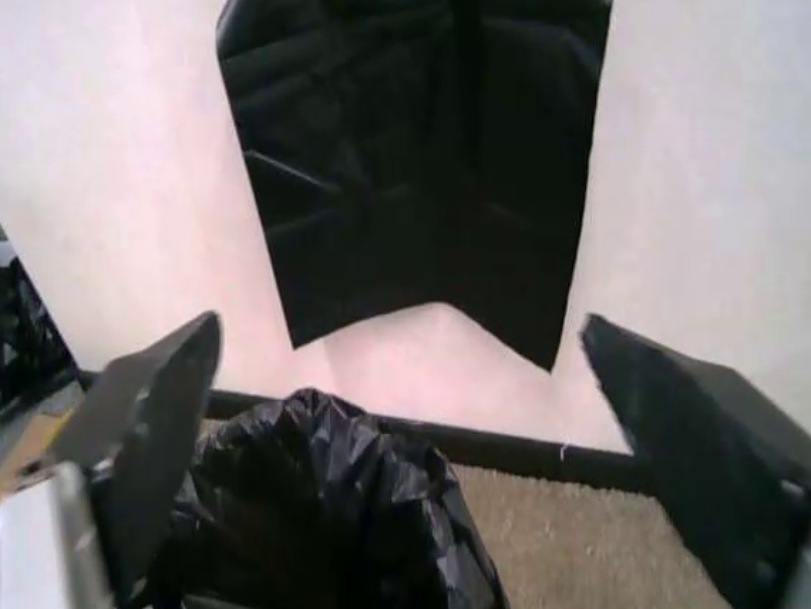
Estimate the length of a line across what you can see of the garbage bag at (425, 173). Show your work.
True size ≈ 27.6 cm
Edges: (248, 173), (586, 173)
Size in pixels = 586 - 248 = 338 px
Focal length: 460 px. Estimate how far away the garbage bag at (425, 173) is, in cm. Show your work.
Distance = focal length * true size / size in pixels = 460 * 27.6 / 338 = 37.6 cm
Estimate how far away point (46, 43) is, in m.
0.482
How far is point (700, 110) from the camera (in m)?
0.348
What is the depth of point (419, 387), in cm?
59.8
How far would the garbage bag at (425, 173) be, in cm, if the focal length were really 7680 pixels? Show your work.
Distance = focal length * true size / size in pixels = 7680 * 27.6 / 338 = 627.1 cm
